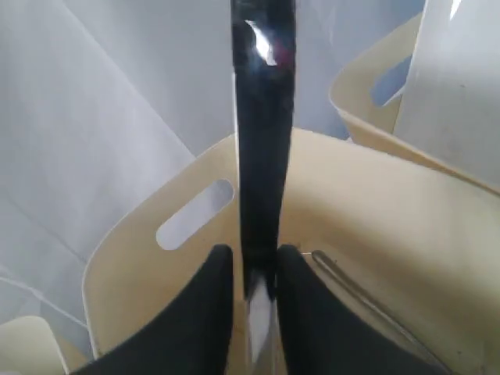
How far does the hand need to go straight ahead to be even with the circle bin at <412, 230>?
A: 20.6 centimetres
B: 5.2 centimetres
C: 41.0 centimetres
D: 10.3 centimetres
D
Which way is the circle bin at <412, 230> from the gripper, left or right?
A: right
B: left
A
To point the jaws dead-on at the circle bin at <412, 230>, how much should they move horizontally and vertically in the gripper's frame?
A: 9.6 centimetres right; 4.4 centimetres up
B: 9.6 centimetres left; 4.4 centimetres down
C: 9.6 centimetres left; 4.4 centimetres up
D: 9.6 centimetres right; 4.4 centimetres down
D
